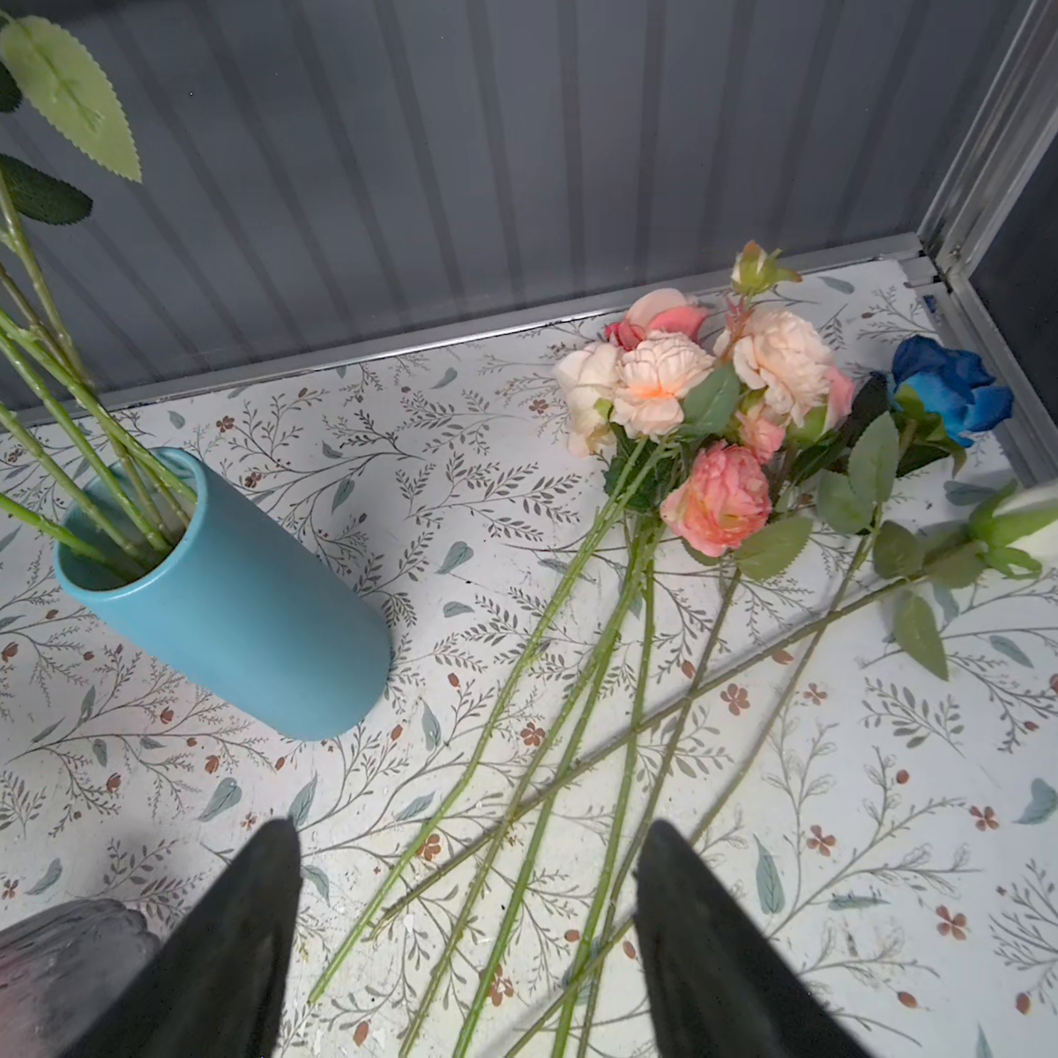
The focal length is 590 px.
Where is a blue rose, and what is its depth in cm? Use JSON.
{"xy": [948, 376], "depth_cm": 37.2}
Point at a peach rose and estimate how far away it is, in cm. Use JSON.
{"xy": [718, 509], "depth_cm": 37.1}
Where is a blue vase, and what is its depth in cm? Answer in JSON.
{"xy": [242, 611], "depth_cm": 26.9}
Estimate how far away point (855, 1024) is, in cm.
29.2
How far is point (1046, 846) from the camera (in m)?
0.307
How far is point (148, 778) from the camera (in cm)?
42.1
